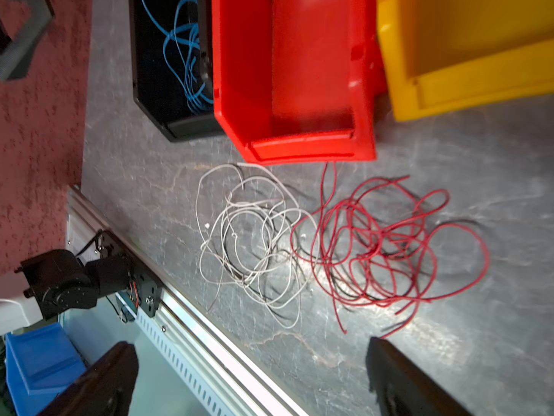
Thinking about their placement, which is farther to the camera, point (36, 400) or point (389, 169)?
point (36, 400)

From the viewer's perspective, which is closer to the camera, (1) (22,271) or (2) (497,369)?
(2) (497,369)

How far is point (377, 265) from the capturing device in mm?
238

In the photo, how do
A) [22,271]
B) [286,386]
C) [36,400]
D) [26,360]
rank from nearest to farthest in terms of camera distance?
[286,386] < [22,271] < [26,360] < [36,400]

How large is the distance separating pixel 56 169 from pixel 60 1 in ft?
1.069

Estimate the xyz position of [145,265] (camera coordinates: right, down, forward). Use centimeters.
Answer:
(-23.5, 9.5, 42.9)

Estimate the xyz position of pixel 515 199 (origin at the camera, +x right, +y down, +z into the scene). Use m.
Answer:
(0.158, -0.005, 0.192)

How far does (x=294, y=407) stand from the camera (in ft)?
0.969

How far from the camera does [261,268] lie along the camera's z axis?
0.990ft

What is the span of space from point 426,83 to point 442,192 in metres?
0.079

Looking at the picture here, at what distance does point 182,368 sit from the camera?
0.395 meters

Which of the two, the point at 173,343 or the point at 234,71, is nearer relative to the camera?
the point at 234,71

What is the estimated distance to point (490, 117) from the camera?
19.4 centimetres

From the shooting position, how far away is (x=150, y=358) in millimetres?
443

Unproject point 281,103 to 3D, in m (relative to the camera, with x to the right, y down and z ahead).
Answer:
(0.003, -0.100, 0.267)

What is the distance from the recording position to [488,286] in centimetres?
20.3

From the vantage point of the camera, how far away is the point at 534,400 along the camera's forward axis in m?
0.196

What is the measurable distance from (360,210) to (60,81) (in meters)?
0.659

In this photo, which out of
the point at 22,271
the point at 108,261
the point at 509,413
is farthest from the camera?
the point at 108,261

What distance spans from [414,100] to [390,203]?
79 millimetres

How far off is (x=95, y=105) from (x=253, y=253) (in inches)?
17.69

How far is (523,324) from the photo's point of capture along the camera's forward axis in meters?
0.196

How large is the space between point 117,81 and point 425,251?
1.692 feet
